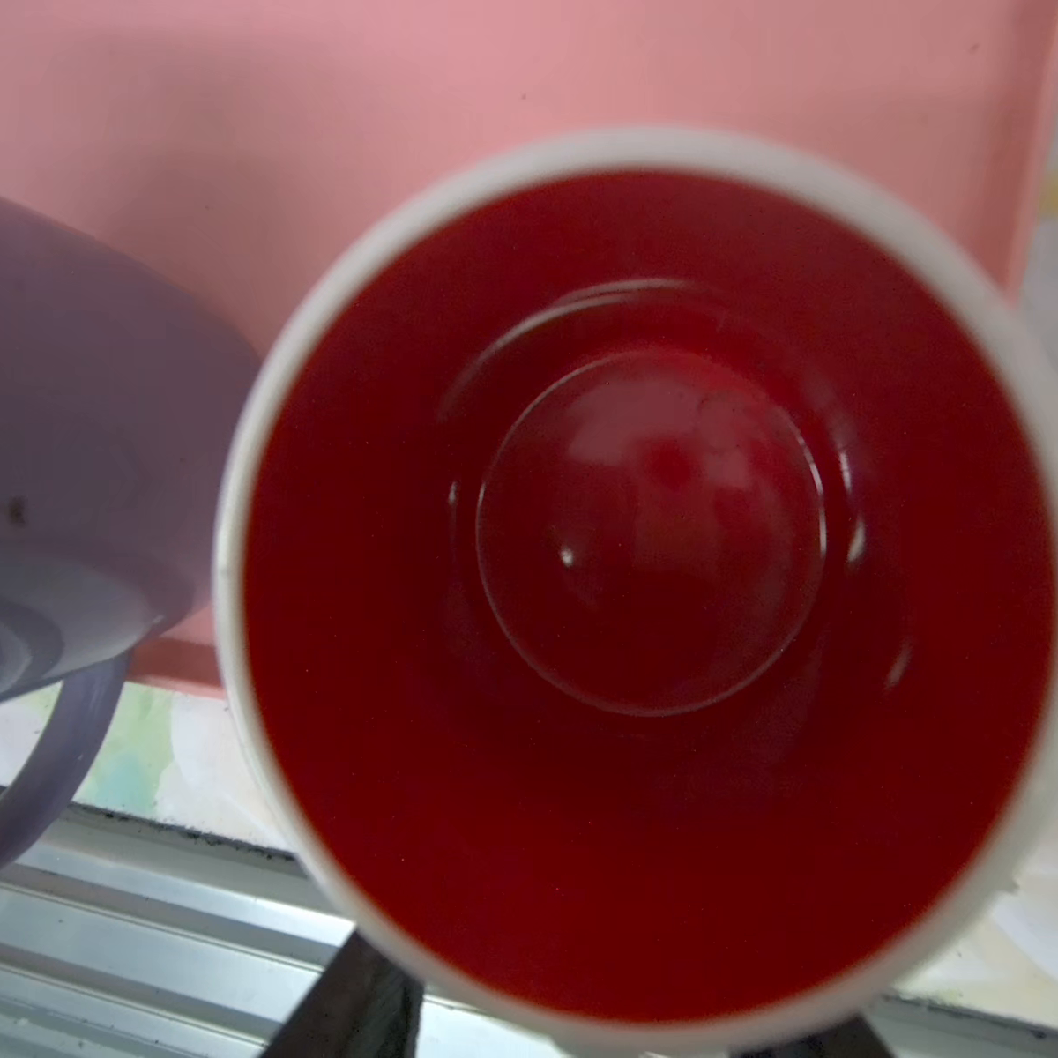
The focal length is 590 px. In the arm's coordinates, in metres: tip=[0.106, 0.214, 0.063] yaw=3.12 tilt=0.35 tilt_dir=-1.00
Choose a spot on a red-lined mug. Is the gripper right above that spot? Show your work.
Red-lined mug: at (651, 570)
Going straight down, the gripper lands at: (609, 733)
Gap right in the image ~ 0.010 m
Gap up in the image ~ 0.041 m
Image right, in the arm's axes = (cos(yaw), sin(yaw)) = (cos(3.12), sin(3.12)) = (-1.000, 0.022)
Image up, in the arm's axes = (-sin(yaw), cos(yaw)) = (-0.022, -1.000)
Move = gap right * image right + gap up * image up = 0.010 * (-1.000, 0.022) + 0.041 * (-0.022, -1.000) = (-0.011, -0.041) m
Target = tip + move = (0.106, 0.214) + (-0.011, -0.041) = (0.095, 0.173) m
Length of the move = sqrt((-0.011)**2 + (-0.041)**2) = 0.042 m
Lined up (within 0.02 m)? 0.042 >= 0.02, so no
